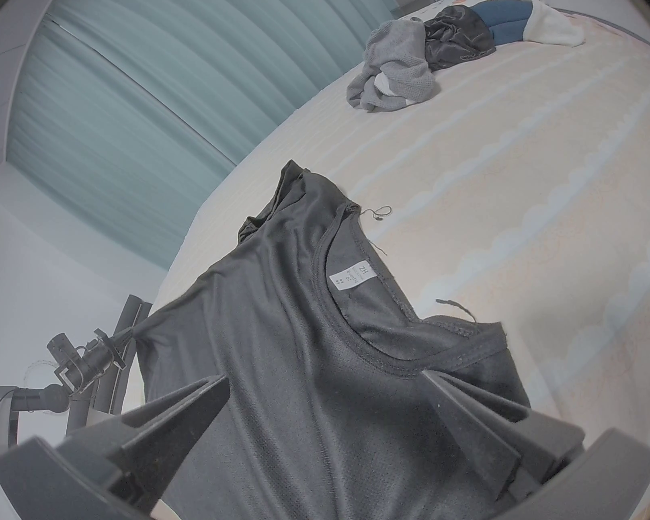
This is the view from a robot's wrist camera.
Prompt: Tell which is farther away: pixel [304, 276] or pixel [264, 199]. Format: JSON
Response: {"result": "pixel [264, 199]"}

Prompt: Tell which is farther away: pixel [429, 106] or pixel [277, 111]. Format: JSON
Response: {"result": "pixel [277, 111]"}

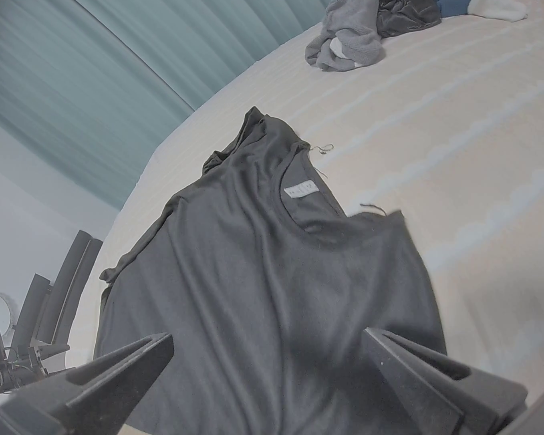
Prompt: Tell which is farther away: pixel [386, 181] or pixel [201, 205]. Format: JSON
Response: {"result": "pixel [201, 205]"}

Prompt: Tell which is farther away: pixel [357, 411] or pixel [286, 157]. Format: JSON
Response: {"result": "pixel [286, 157]"}

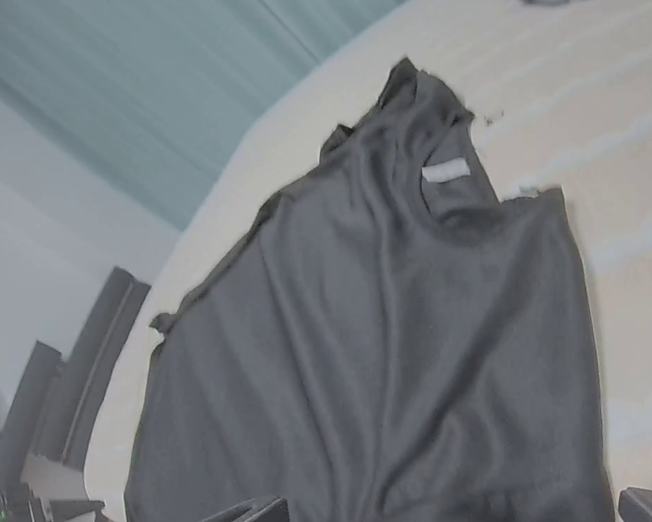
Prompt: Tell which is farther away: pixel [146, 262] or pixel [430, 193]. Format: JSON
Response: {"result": "pixel [146, 262]"}

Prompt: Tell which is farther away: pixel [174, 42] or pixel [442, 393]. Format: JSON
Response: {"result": "pixel [174, 42]"}

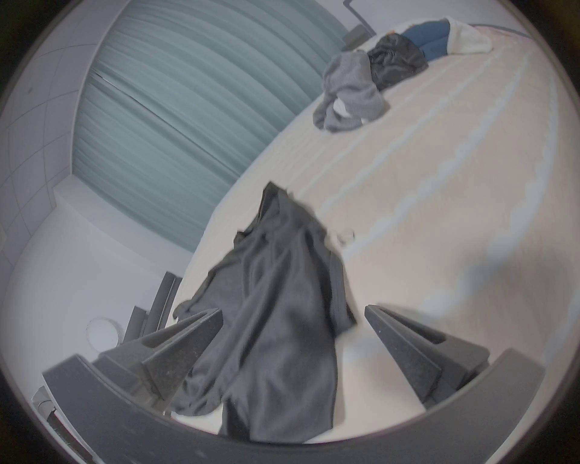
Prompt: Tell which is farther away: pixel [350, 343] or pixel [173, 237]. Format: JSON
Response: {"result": "pixel [173, 237]"}

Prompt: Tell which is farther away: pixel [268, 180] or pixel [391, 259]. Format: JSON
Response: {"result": "pixel [268, 180]"}

